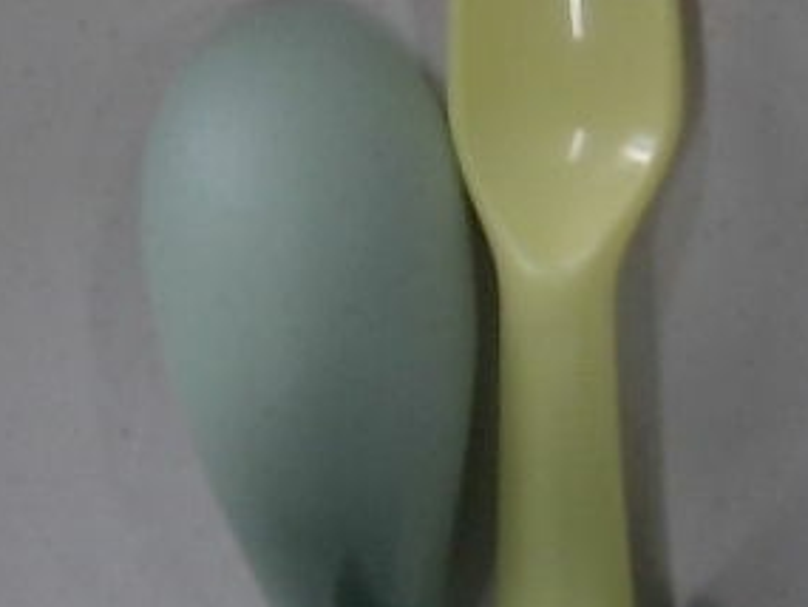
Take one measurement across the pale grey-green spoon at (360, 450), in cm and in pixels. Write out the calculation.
Actual size ≈ 2.9 cm
Edge pixels: (204, 465), (463, 441)
Size in pixels = sqrt((463 - 204)^2 + (465 - 441)^2) = 260 px
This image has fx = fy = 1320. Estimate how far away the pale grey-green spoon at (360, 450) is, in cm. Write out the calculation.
Distance from the camera = focal length * actual size / size in pixels = 1320 * 2.9 / 260 = 14.7 cm
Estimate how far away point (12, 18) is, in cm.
15.3
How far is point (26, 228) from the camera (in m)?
0.158
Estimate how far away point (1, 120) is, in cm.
15.6
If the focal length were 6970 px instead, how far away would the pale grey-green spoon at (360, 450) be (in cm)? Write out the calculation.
Distance from the camera = focal length * actual size / size in pixels = 6970 * 2.9 / 260 = 77.7 cm
